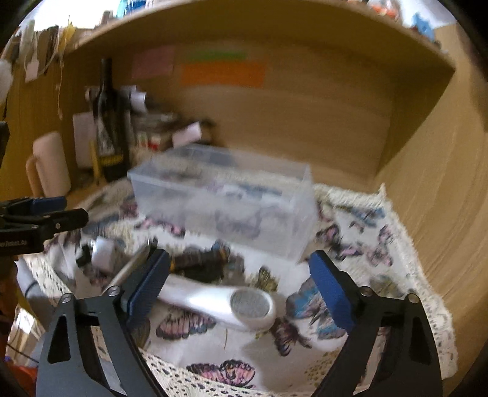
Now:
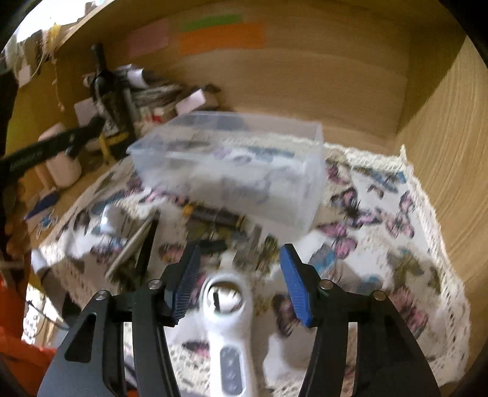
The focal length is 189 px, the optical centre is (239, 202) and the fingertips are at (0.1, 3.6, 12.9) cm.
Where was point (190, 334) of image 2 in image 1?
[194, 358]
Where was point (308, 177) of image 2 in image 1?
[296, 215]
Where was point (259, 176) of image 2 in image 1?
[250, 212]
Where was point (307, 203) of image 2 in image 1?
[296, 238]
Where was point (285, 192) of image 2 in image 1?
[275, 228]
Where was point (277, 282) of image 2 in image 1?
[275, 308]
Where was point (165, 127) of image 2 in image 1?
[161, 157]
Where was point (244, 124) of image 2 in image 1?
[235, 161]
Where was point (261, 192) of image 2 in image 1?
[253, 228]
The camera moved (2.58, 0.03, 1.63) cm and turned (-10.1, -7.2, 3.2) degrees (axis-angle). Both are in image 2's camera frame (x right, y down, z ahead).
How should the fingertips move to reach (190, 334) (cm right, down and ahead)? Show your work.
Match in image 1: (194, 358)
Lens distortion: significant, but it mostly cancels in the depth
With the camera's turn undone = (194, 358) rotated by (10.1, 7.2, -3.2) degrees = (229, 308)
Parallax in x = 229 - 190 = 39 px
Pixels from centre = 229 - 239 = -10 px
Depth = (focal length * move right - pixels from centre * move ahead) / parallax = (189 * 2.58 - (-10) * 1.63) / 39 = (487.62 - (-16.3)) / 39 = 503.92 / 39 = 12.9 cm
Right of the camera: about -4.2 cm
Down from the camera: about 11.4 cm
From the fingertips = (right, down, depth) - fingertips = (-4.2, 11.4, 12.9) - (0.1, 3.6, 12.9) = (-4.3, 7.8, 0.0) cm
Would the fingertips close on that exact spot? no
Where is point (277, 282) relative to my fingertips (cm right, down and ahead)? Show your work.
Match in image 1: (275, 308)
Lens distortion: too large to triangulate
Depth by eye: about 16.7 cm
Right of the camera: about 3.7 cm
Down from the camera: about 7.7 cm
From the fingertips = (right, down, depth) - fingertips = (3.7, 7.7, 16.7) - (0.1, 3.6, 12.9) = (3.6, 4.1, 3.8) cm
Would the fingertips close on that exact spot? no
